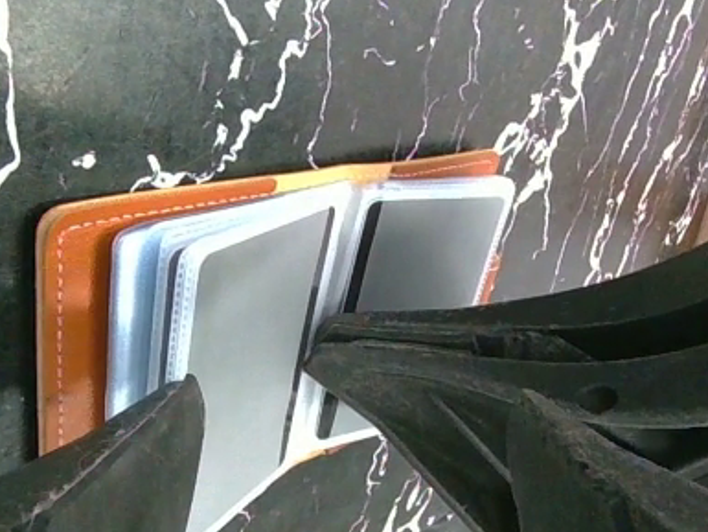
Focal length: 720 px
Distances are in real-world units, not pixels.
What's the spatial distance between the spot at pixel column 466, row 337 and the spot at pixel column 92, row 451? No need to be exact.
They're about 12 cm apart.
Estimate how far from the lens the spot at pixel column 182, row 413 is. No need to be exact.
It's about 13 cm away.
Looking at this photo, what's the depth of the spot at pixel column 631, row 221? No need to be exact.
Approximately 42 cm.
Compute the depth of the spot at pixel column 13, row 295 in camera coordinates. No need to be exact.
Close to 14 cm.
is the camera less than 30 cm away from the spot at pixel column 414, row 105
Yes
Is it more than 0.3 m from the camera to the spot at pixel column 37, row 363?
No
